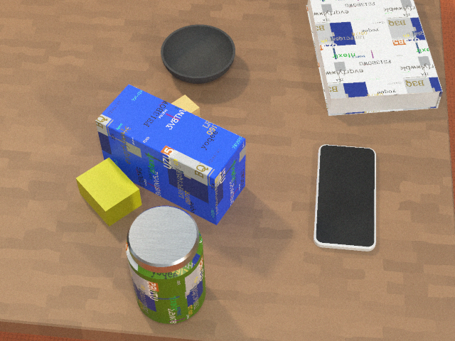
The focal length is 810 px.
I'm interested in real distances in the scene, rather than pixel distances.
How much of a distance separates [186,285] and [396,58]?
43.0cm

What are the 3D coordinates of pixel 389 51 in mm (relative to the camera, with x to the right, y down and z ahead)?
(206, -152, 1030)

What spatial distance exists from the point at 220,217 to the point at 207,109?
0.544 feet

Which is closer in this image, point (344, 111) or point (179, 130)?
point (179, 130)

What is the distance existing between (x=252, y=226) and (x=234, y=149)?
10.1 cm

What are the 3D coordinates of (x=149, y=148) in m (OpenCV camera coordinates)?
(-0.084, -0.024, 0.870)

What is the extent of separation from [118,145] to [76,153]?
0.097 meters

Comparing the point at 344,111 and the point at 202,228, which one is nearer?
the point at 202,228

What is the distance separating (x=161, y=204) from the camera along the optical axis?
933 mm

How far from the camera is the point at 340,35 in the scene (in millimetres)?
1048

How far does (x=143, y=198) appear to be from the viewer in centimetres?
93.8

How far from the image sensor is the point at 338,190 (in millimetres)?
933

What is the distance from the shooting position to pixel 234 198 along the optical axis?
932 mm

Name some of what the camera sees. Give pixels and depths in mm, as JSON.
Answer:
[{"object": "phone", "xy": [345, 198], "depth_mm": 926}, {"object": "jar", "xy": [166, 263], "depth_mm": 748}]

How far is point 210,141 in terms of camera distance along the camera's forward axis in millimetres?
872

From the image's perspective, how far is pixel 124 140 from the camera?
2.912ft

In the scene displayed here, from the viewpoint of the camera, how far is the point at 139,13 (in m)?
1.122

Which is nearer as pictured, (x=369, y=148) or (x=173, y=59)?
(x=369, y=148)
